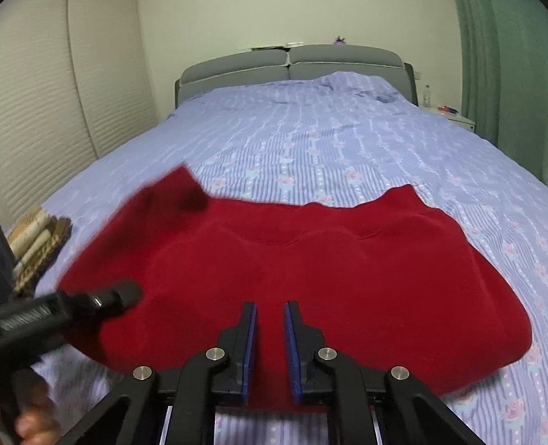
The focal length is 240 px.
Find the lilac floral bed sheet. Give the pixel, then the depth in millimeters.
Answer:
(325,138), 497 millimeters

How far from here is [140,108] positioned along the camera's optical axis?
1764 mm

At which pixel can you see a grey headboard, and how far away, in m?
(289, 64), 1.512 m

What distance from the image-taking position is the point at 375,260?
16.4cm

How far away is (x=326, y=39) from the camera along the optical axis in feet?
4.98

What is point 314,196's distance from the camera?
309mm

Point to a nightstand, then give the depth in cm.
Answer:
[458, 118], 142.9 cm

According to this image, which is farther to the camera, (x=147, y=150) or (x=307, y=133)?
(x=147, y=150)

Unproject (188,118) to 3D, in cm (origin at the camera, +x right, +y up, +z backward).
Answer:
(-42.9, 54.1, -109.9)

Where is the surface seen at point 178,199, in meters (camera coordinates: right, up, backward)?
(-0.091, 0.023, -0.216)

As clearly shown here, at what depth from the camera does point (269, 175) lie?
368 millimetres

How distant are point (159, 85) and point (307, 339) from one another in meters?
2.48

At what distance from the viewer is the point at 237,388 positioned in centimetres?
5.8

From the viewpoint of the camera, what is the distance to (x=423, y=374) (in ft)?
0.29

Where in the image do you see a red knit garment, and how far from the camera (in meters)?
(325, 270), 0.161 meters

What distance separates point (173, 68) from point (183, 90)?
16.61 inches

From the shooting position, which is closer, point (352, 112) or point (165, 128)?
point (352, 112)

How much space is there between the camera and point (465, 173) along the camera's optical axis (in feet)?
1.12

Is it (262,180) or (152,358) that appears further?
(262,180)

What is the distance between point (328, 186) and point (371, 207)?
111 millimetres

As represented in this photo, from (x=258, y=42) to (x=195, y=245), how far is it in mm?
2077
